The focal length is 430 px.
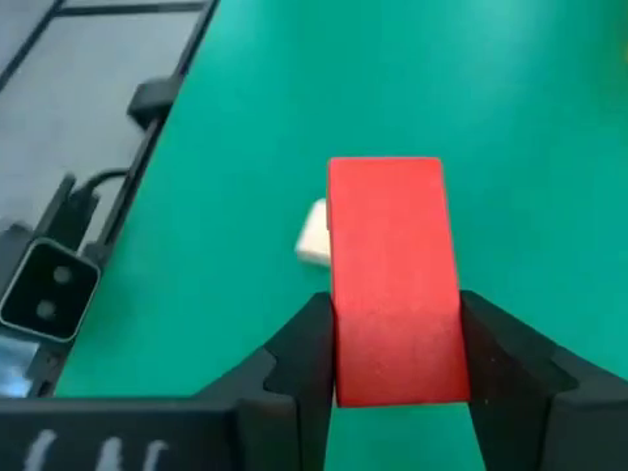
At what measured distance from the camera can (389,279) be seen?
10.0 cm

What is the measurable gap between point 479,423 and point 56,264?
0.714 feet

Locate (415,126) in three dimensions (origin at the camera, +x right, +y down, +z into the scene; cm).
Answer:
(6.2, -6.7, 25.3)

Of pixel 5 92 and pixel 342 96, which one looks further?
pixel 5 92

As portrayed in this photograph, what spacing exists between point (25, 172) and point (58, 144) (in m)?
0.14

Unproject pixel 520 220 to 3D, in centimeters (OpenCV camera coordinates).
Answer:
(10.7, -0.8, 21.0)

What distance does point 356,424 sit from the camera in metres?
0.19

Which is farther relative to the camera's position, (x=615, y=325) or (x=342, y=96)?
(x=342, y=96)

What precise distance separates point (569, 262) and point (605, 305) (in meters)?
0.03

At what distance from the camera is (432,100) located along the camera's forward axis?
0.26m

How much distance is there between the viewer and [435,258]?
102mm

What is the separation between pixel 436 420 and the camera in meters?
0.18

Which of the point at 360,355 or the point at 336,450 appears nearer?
the point at 360,355

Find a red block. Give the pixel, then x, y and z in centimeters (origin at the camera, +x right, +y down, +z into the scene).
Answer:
(394,267), at (2.0, 0.8, 10.1)

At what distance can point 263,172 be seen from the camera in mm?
267

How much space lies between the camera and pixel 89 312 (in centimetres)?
24.8

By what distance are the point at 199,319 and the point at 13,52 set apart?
218.5 cm

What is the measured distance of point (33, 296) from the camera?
21.2 cm
